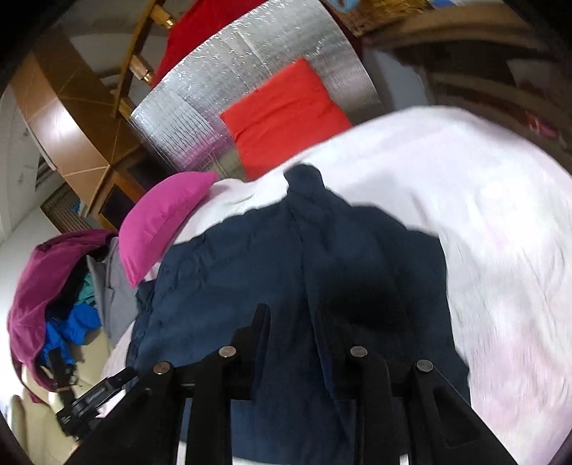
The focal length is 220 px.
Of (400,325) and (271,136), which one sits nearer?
(400,325)

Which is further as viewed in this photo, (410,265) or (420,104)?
(420,104)

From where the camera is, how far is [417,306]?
14.2 centimetres

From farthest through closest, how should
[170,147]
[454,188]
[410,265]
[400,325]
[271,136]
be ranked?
[170,147] > [271,136] > [454,188] > [410,265] > [400,325]

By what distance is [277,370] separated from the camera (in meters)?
0.15

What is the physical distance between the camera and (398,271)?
0.536 feet

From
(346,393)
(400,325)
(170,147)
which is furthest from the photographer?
(170,147)

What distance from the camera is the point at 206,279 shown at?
0.25 m

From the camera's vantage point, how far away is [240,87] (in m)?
0.70

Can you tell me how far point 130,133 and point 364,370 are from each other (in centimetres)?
133.1

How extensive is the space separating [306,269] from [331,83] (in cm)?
86.0

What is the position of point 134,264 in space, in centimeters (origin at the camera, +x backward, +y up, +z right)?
(-52.4, -4.1, -45.2)

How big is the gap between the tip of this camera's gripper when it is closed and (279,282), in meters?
0.08

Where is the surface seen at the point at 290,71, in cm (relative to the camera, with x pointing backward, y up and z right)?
(-62.3, 67.8, 0.3)

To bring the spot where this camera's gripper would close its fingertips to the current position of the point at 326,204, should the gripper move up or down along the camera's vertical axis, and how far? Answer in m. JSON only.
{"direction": "up", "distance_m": 0.085}

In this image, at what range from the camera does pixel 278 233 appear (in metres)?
0.25

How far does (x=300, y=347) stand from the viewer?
0.16m

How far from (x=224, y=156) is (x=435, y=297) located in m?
1.04

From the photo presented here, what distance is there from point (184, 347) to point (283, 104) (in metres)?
0.78

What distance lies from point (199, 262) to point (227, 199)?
1.165 feet

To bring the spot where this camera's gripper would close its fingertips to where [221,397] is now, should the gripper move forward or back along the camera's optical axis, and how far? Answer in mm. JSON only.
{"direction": "back", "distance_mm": 77}

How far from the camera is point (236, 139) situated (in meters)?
0.77

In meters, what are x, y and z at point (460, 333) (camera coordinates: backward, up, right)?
(-0.138, -0.072, 0.150)

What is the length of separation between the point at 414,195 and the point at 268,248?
0.21m

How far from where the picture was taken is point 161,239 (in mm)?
558

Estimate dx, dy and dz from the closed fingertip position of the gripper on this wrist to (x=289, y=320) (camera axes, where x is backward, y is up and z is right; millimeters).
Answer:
(-47, -22, -1)

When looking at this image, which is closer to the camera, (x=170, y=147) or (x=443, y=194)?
(x=443, y=194)
